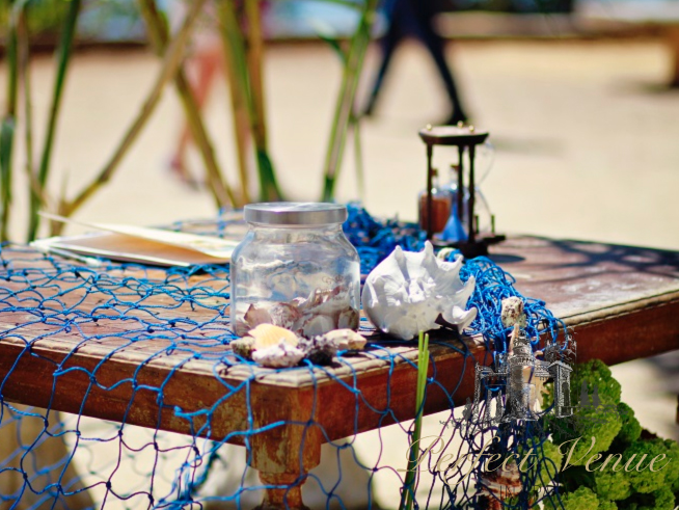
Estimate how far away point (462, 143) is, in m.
2.892
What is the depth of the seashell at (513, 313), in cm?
255.8
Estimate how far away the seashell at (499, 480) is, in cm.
260.9
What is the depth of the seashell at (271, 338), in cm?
250.5
